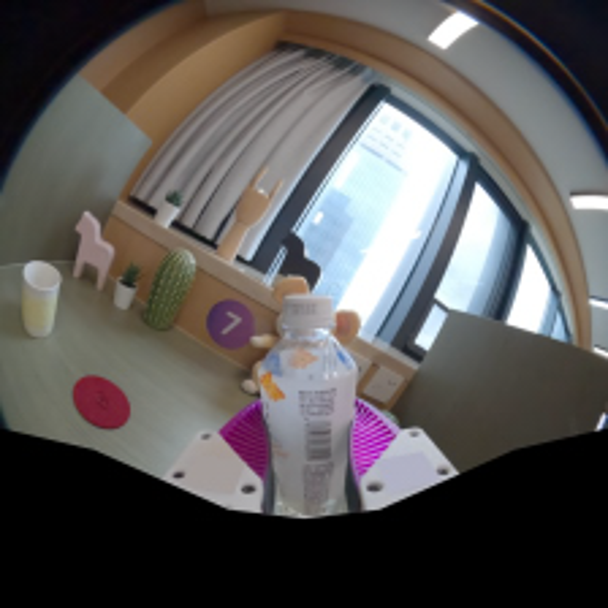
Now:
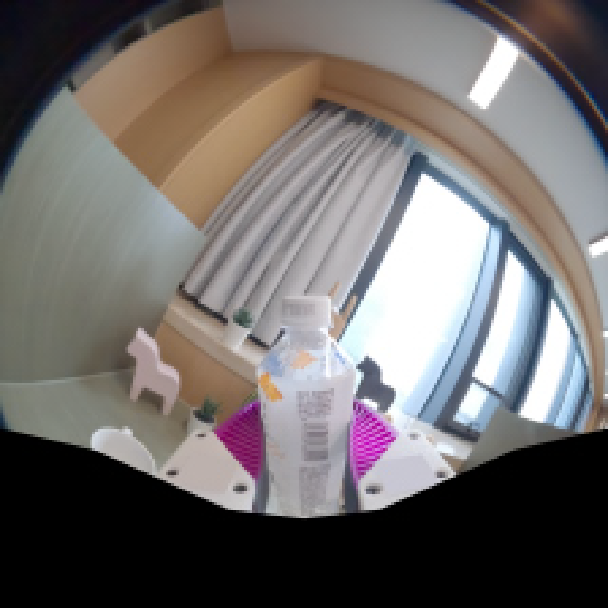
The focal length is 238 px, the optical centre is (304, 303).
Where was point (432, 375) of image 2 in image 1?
[389, 293]
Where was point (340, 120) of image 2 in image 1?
[299, 55]
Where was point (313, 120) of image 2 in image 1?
[273, 57]
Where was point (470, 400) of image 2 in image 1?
[433, 323]
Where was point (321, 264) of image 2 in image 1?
[263, 166]
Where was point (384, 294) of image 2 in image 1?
[335, 204]
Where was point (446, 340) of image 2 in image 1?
[404, 258]
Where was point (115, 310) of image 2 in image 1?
[72, 199]
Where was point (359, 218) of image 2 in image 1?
[305, 128]
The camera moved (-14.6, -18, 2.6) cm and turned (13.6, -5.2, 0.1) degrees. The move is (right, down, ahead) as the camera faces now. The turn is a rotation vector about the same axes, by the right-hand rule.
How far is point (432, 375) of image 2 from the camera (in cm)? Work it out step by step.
In image 1: (389, 293)
Lens distortion: too large to triangulate
Estimated depth ≈ 117.3 cm
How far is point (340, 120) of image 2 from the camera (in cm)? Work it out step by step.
In image 1: (299, 55)
Lens distortion: too large to triangulate
Estimated depth ≈ 100.8 cm
